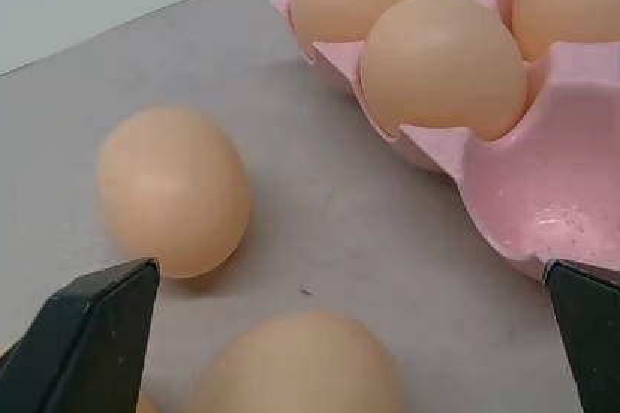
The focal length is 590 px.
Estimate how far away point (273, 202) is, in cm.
16.8
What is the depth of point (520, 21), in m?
0.158
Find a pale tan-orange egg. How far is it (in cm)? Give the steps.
Position in the image: (441, 63)
Endpoints: (361, 62), (523, 67)
Size in pixels = √((523 − 361)² + (67 − 62)²) = 162 px
True size ≈ 3.9 cm
Depth = focal length × true size / size in pixels = 590 × 3.9 / 162 = 14.2 cm
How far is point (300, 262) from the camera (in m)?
0.155
